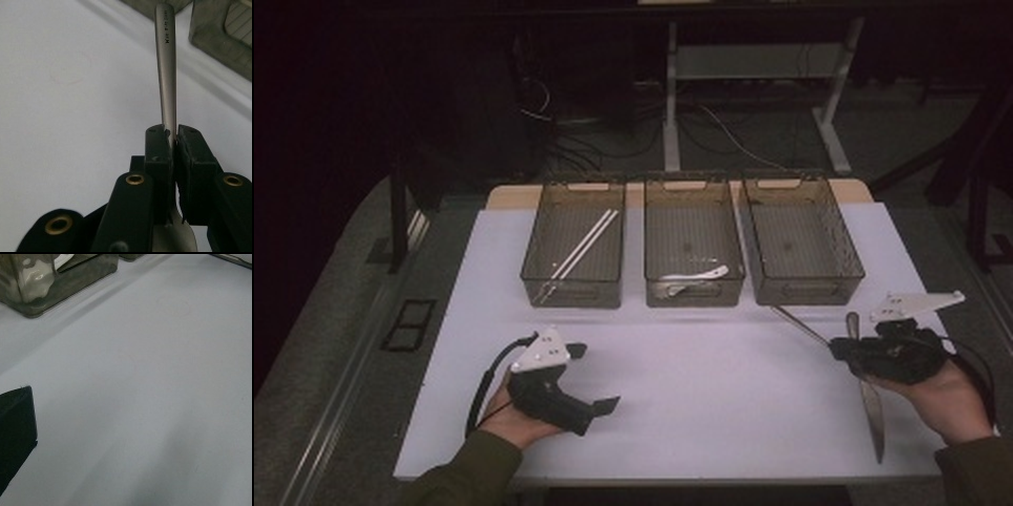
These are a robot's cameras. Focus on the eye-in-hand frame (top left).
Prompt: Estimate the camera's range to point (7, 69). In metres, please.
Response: 0.227 metres

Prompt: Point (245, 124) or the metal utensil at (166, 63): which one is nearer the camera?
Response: the metal utensil at (166, 63)

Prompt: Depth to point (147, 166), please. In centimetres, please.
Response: 7.5 centimetres

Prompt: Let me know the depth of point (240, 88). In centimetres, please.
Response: 18.3 centimetres

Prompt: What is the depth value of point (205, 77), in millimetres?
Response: 193 millimetres

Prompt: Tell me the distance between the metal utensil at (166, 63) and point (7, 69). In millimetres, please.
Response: 177 millimetres

